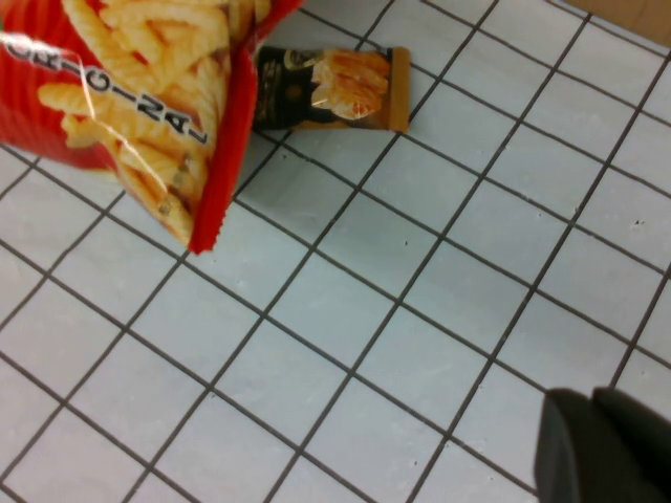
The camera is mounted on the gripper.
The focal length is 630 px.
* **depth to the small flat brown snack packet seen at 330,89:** 31.3 cm
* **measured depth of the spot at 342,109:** 31.2 cm
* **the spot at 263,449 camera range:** 26.7 cm
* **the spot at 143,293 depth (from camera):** 29.4 cm
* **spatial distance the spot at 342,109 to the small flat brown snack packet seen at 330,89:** 1.2 cm
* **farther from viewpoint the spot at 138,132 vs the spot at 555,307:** The spot at 555,307
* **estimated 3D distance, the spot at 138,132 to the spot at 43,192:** 14.4 cm
